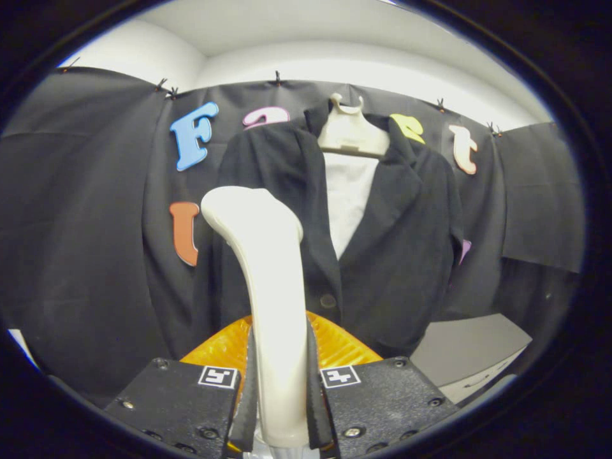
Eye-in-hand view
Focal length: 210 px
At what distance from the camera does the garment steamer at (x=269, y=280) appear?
Approx. 11.5 cm

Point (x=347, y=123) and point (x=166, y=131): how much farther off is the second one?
Approx. 37.9 cm

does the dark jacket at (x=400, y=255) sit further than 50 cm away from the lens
No

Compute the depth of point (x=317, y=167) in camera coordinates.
Approx. 27.4 cm

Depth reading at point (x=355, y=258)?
Approx. 26.8 cm

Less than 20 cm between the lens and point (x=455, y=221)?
No

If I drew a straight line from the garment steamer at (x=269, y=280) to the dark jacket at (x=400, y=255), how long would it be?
Approx. 22.5 cm

